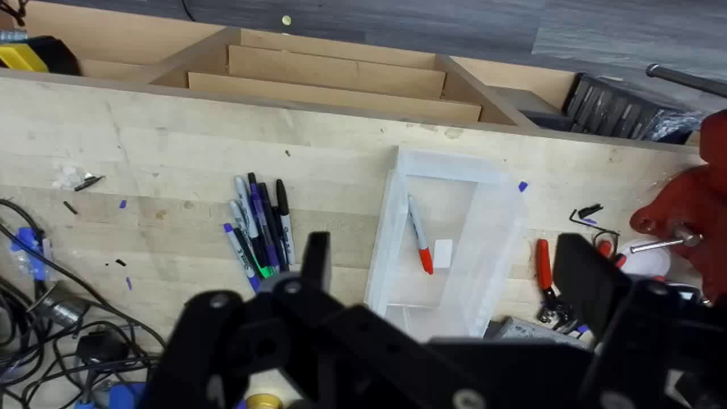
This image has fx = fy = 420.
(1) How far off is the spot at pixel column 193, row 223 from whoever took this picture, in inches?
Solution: 22.2 inches.
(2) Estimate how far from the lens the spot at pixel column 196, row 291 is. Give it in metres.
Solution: 0.626 metres.
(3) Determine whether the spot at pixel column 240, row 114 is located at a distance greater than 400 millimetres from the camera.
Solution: Yes.
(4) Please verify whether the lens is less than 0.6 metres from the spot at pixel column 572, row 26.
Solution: No.
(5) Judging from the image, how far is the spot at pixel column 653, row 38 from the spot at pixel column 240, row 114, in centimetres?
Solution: 152.6 centimetres.
